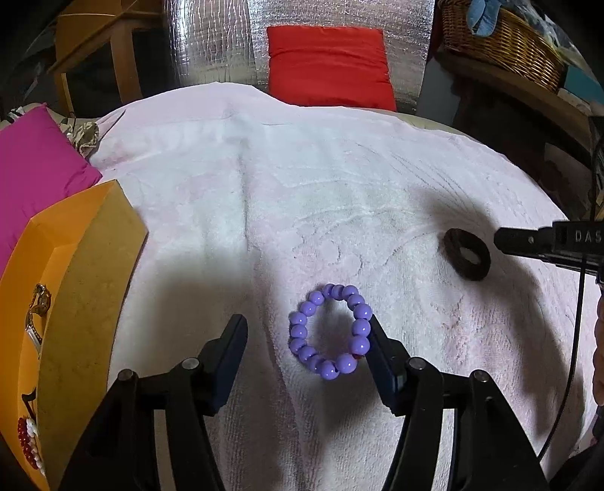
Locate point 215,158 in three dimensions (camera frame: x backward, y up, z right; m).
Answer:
(-0.272, 0.134, -0.115)

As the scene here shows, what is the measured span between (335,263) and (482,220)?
18.4 centimetres

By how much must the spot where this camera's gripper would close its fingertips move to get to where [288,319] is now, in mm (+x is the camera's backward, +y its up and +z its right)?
(-5, -1, -8)

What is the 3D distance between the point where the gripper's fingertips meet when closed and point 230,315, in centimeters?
4.6

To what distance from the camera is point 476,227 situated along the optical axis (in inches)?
7.38

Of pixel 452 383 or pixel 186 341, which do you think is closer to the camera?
pixel 452 383

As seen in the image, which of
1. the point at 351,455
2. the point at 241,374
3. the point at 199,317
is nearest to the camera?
the point at 351,455

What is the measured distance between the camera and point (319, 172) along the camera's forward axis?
23.5 centimetres

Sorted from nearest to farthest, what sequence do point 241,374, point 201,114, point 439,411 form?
point 439,411 → point 241,374 → point 201,114

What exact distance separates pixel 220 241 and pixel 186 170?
0.502 ft

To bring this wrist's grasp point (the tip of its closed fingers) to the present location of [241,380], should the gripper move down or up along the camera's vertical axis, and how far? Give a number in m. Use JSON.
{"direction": "down", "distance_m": 0.033}

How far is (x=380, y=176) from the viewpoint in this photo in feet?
0.767

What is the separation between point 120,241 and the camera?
0.451ft

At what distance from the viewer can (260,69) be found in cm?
63.7

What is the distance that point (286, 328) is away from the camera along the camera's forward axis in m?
0.132

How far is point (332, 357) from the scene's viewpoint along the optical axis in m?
0.122

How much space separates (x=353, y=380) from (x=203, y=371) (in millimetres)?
80

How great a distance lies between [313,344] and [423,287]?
3.40 inches

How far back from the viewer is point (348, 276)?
0.154 meters

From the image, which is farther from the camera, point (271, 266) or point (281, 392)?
point (271, 266)

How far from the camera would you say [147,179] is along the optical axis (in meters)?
0.250

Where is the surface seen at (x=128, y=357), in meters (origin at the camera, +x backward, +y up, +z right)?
(-0.115, -0.067, -0.118)

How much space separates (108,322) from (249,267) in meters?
0.115

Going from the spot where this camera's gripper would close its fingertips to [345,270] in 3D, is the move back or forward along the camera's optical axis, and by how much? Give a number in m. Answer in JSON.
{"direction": "forward", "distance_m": 0.026}

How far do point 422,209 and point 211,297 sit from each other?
198 millimetres

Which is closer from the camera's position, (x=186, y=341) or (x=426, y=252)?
(x=186, y=341)

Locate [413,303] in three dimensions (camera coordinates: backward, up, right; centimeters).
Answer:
(-14.0, -2.9, 7.5)
